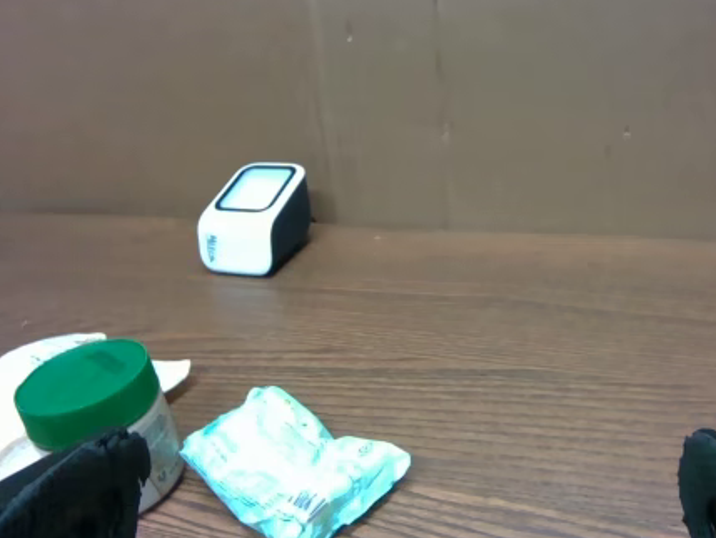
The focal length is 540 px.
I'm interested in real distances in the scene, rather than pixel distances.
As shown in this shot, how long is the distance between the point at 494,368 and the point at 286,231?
28.7cm

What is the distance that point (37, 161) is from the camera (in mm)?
867

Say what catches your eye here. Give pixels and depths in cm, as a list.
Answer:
- white box-shaped barcode scanner [254,219]: 57.1 cm

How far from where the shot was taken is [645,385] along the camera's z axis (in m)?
0.36

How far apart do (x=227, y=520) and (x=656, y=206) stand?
1.638 ft

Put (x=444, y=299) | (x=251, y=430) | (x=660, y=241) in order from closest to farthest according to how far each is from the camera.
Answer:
(x=251, y=430) → (x=444, y=299) → (x=660, y=241)

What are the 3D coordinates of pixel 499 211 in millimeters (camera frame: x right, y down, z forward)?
(166, -67, 615)

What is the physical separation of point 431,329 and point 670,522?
0.756ft

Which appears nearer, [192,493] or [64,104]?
[192,493]

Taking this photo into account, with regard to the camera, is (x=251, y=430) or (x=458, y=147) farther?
(x=458, y=147)

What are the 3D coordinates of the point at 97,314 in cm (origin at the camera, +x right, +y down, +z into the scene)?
(-25.0, 4.4, 55.8)

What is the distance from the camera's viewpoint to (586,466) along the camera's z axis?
0.31 metres

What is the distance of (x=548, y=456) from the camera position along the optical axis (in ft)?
1.05

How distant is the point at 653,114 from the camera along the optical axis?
0.51m

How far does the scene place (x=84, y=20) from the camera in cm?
72.1

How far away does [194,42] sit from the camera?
2.198 feet

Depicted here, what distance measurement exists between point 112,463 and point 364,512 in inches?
9.67

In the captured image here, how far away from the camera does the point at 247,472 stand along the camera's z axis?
0.31 meters
